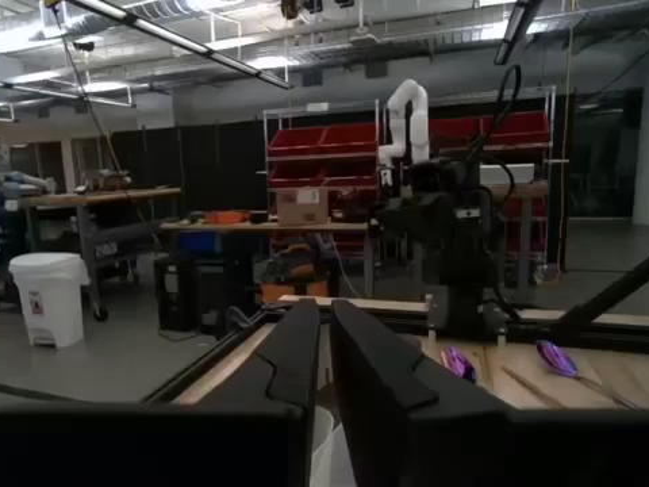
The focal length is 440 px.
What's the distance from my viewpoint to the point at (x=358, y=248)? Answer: 354.5 centimeters
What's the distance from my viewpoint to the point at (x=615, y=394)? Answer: 56.7 centimeters
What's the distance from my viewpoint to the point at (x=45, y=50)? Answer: 473.3 centimeters
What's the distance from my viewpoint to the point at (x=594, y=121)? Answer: 499.7 centimeters
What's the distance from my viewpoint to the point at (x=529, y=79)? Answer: 485.3 centimeters
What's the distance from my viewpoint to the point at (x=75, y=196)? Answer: 344.4 centimeters
